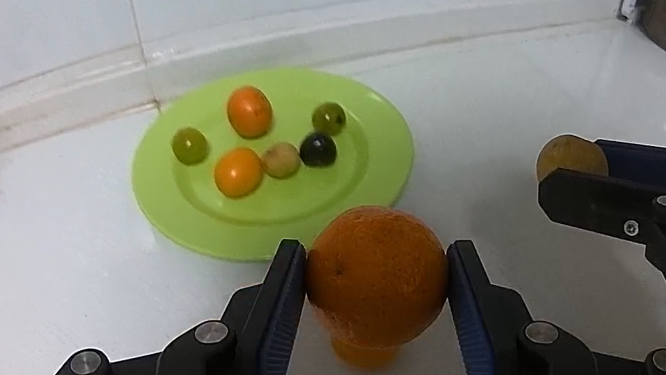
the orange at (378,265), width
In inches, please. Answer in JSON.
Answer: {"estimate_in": 1.5}
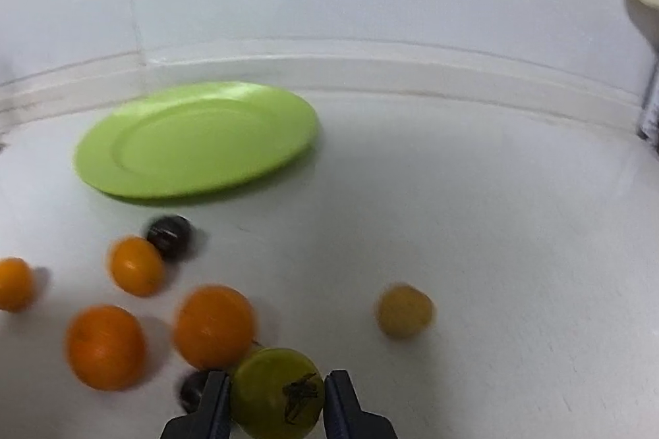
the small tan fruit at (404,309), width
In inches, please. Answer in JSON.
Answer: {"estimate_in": 1.1}
